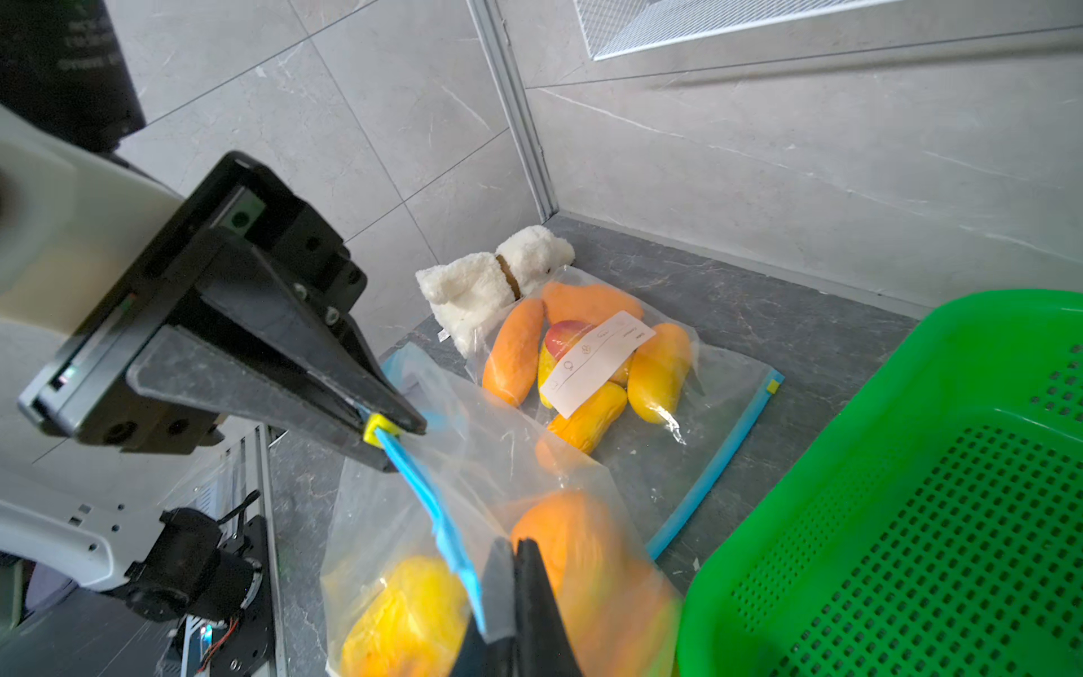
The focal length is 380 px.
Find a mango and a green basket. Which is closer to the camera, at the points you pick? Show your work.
Mango: pixel (663, 356), depth ≈ 40.6 cm
Green basket: pixel (904, 562), depth ≈ 26.8 cm
Comparison: 26.8 < 40.6
Closer to the camera: green basket
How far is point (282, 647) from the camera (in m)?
0.412
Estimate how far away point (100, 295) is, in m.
0.117
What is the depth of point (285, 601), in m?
0.448
